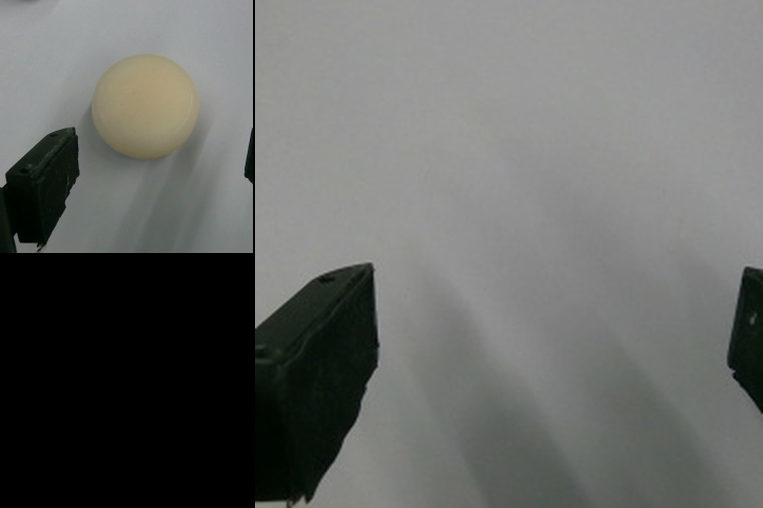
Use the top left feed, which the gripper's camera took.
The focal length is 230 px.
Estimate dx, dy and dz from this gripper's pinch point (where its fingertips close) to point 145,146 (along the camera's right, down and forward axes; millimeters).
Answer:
(-7, 4, 19)

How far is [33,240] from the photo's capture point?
70 millimetres

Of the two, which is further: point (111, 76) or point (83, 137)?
point (83, 137)

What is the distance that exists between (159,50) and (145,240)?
0.141m

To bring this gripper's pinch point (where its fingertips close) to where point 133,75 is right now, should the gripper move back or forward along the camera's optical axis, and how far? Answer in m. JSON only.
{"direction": "forward", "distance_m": 0.025}

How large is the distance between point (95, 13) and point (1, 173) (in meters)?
0.151

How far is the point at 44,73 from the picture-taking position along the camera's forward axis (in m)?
0.191

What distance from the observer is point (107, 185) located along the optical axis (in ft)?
0.525

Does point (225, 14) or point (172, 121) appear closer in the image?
point (172, 121)

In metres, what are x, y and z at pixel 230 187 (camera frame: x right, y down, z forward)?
(0.070, 0.041, 0.148)

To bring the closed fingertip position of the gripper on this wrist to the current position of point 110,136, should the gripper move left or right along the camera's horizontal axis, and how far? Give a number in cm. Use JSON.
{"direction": "left", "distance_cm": 2.7}

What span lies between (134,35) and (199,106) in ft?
0.265

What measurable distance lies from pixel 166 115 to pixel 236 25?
112mm

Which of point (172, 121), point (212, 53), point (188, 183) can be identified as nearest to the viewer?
point (172, 121)

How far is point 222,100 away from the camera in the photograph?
0.165 meters

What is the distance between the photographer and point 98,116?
139 mm

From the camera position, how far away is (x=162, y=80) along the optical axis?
0.134 m

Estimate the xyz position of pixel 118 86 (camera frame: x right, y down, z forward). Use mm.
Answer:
(-4, -24, 137)

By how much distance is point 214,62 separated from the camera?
0.174 meters

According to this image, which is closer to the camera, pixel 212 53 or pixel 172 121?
pixel 172 121

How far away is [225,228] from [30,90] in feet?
0.578

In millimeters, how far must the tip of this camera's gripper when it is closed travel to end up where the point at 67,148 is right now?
49

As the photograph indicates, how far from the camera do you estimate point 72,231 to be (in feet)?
0.509

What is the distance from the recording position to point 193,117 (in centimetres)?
13.3

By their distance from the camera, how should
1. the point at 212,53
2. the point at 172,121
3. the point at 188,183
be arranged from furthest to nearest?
the point at 212,53
the point at 188,183
the point at 172,121

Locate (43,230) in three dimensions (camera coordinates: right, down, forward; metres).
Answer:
(-0.024, 0.031, 0.069)

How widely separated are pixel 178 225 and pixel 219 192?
0.114 ft
